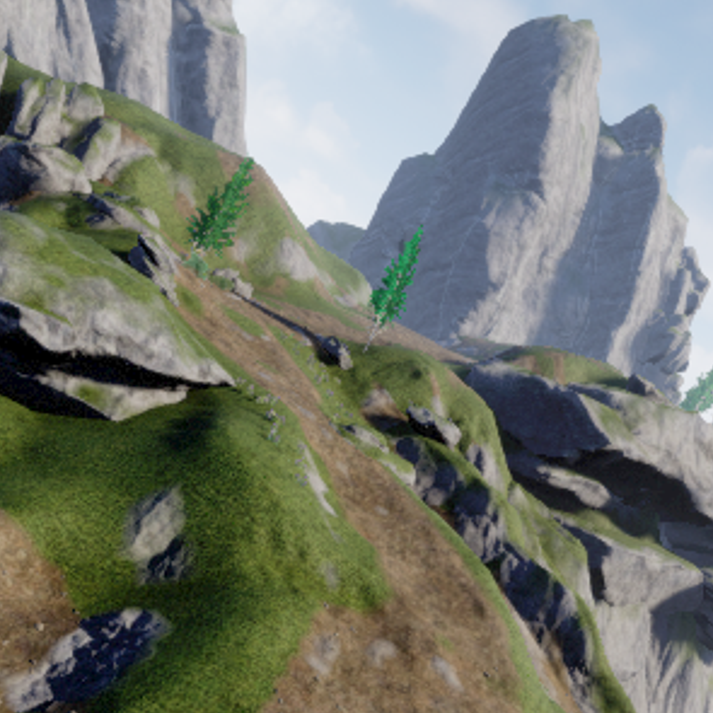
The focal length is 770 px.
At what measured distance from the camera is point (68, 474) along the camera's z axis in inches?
1192

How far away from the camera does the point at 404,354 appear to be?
65.8m

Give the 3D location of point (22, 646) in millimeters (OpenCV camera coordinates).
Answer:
(-10270, 8901, 22331)

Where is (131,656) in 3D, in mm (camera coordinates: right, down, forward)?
(-6992, 9292, 22538)

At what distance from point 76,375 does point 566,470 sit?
45.4m

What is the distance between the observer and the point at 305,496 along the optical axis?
110 ft

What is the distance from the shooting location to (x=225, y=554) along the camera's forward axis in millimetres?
28736

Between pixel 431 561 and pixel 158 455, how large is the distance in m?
13.9

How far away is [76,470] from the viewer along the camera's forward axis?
30.7 meters

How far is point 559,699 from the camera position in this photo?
125ft

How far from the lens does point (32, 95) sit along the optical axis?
67.0 meters

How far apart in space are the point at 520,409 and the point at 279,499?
42.5m

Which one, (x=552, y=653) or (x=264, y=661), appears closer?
(x=264, y=661)

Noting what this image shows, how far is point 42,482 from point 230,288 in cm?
3416

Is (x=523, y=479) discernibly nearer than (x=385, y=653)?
No

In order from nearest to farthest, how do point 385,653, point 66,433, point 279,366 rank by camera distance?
point 385,653
point 66,433
point 279,366

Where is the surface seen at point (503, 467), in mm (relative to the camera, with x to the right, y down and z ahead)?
(12189, 9491, 63546)

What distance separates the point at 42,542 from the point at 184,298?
26561 millimetres

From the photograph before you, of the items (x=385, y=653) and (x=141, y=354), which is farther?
(x=141, y=354)

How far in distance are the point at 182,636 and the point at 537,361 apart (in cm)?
5989

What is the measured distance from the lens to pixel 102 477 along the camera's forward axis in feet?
100

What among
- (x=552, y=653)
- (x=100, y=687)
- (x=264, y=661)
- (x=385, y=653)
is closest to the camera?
(x=100, y=687)

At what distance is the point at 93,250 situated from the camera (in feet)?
131
